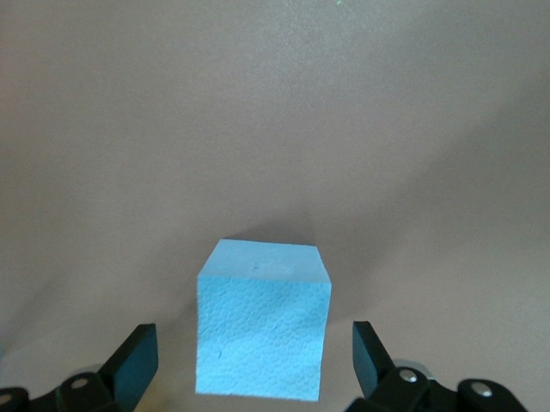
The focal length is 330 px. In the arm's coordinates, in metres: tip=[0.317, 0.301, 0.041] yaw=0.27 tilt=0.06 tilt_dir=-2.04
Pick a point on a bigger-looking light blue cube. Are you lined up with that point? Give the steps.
Bigger-looking light blue cube: pixel (264, 292)
Spot straight below the gripper: (255, 328)
Offset right in the picture ≈ 0.006 m
Offset up in the picture ≈ 0.024 m
Picture right, in the arm's axes = (cos(yaw), sin(yaw)) = (cos(0.27), sin(0.27)) = (0.964, 0.267)
Picture up, in the arm's axes = (-sin(yaw), cos(yaw)) = (-0.267, 0.964)
Move = offset right * picture right + offset up * picture up = 0.006 * (0.964, 0.267) + 0.024 * (-0.267, 0.964) = (-0.001, 0.025) m
Goal = tip + move = (0.317, 0.301) + (-0.001, 0.025) = (0.316, 0.326) m
Length of the move = sqrt((-0.001)^2 + 0.025^2) = 0.025 m
Lined up (within 0.02 m)? 0.025 >= 0.02, so no
